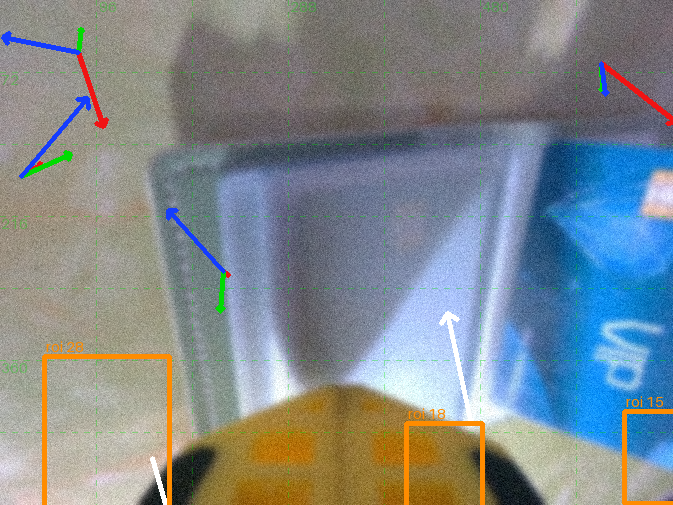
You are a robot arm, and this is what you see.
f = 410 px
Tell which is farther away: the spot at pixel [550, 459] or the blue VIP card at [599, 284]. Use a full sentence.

Of the spot at pixel [550, 459] and the blue VIP card at [599, 284], the camera is farther from the spot at pixel [550, 459].

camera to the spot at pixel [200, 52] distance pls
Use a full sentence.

The estimated depth of the spot at pixel [200, 52] from the camera is 2.8in.

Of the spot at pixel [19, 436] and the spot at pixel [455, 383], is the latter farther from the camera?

yes

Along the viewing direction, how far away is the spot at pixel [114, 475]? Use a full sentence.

The spot at pixel [114, 475] appears at a camera distance of 3.7in.

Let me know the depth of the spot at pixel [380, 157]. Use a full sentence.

The camera is separated from the spot at pixel [380, 157] by 3.3in.

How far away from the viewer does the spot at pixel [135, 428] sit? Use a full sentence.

The distance from the camera to the spot at pixel [135, 428] is 3.6in.

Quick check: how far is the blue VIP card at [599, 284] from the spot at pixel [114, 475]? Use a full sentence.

The blue VIP card at [599, 284] and the spot at pixel [114, 475] sit about 4.9in from each other.

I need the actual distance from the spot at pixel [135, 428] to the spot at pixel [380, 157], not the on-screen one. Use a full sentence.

A string stretched from the spot at pixel [135, 428] to the spot at pixel [380, 157] would measure 3.1in.

